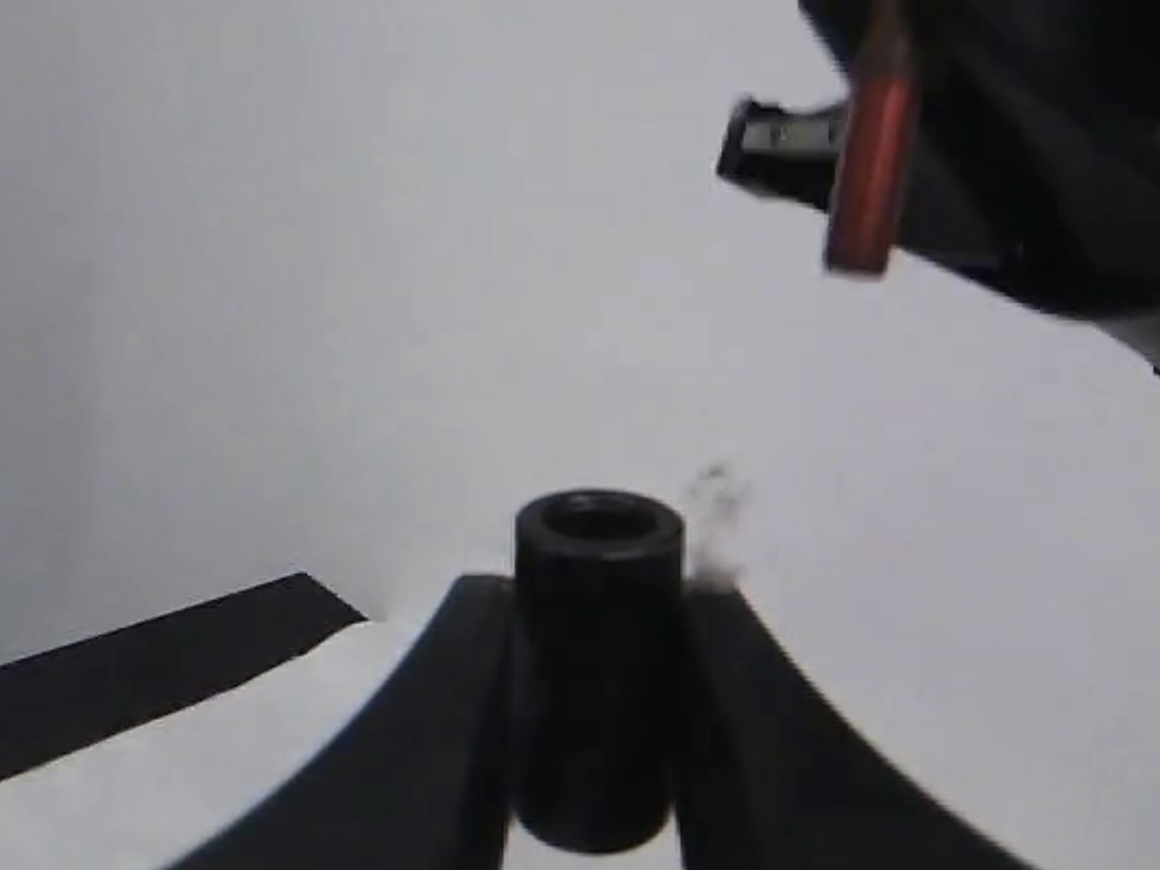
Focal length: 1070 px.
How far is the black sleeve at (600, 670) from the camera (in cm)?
10.3
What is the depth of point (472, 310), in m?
0.71
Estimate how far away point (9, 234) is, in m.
0.88
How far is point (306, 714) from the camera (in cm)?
68.2
